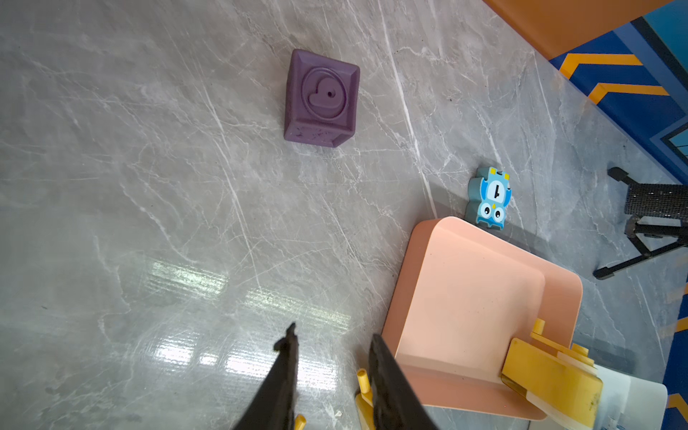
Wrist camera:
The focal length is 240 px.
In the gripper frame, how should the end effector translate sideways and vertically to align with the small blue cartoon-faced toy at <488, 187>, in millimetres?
right: 189 mm, then down: 22 mm

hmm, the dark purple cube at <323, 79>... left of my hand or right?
left

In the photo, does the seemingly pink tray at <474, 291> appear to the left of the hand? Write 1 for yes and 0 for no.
0

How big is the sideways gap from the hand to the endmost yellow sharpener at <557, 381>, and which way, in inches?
right: 10.4 in

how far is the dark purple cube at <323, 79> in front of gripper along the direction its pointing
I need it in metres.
0.157 m

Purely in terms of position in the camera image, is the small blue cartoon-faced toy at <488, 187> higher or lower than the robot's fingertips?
higher

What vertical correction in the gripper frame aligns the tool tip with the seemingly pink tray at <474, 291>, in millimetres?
down: 146 mm

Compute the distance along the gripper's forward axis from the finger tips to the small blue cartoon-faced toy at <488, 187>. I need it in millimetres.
218 mm

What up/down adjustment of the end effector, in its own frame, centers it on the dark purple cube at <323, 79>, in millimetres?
up: 89 mm

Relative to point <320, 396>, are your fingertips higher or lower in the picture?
higher

